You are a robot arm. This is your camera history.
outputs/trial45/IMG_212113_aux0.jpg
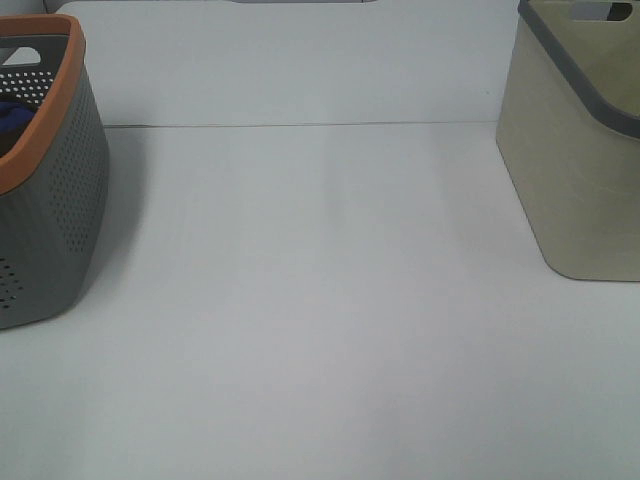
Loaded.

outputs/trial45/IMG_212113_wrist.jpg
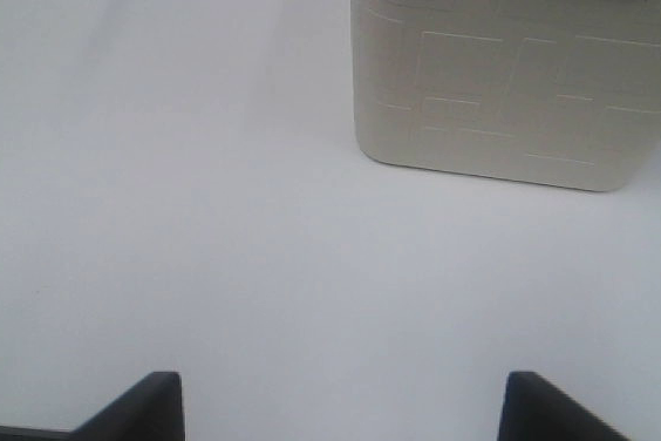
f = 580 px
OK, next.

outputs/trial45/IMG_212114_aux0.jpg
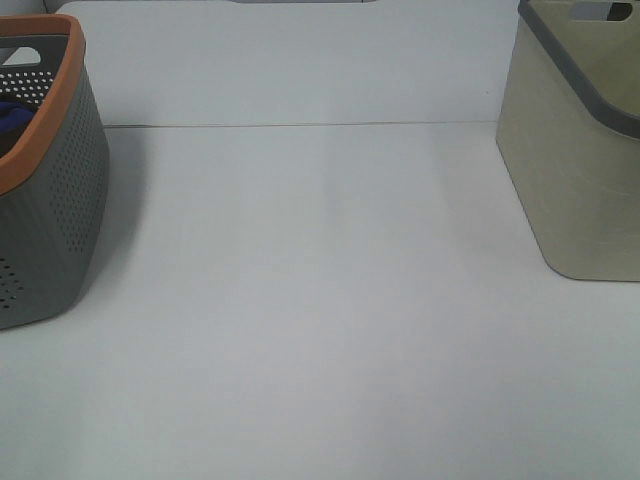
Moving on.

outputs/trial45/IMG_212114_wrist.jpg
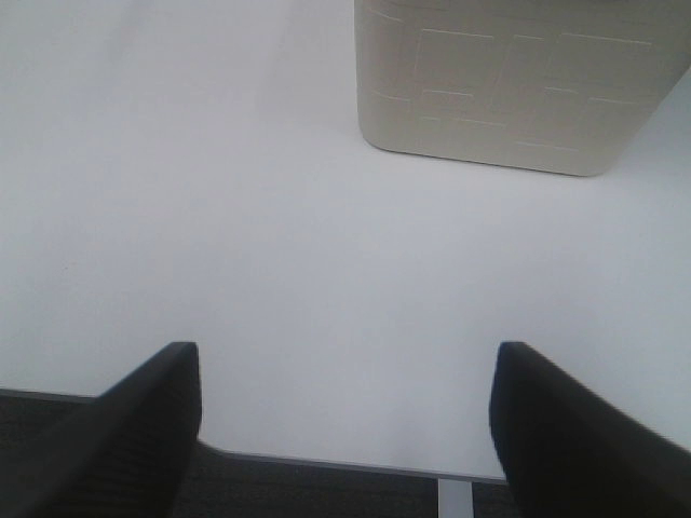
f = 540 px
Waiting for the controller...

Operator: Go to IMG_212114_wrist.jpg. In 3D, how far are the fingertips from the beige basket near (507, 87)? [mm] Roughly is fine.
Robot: roughly 279 millimetres
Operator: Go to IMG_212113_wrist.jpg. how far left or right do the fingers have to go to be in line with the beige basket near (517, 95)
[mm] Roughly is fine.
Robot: Probably 108 millimetres right.
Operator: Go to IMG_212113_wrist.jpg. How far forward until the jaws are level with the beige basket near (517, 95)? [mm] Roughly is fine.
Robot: Estimated 254 millimetres.
